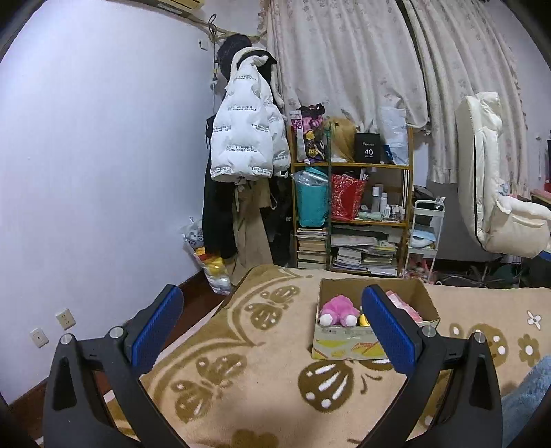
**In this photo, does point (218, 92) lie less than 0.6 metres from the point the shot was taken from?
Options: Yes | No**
No

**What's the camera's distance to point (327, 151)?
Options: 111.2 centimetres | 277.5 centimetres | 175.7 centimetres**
111.2 centimetres

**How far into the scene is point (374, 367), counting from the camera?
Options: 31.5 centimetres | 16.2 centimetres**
31.5 centimetres

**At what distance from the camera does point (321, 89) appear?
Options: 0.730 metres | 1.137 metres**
1.137 metres

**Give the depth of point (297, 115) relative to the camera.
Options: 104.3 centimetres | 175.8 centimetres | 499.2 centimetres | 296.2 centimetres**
104.3 centimetres

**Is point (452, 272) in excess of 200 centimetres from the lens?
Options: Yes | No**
No

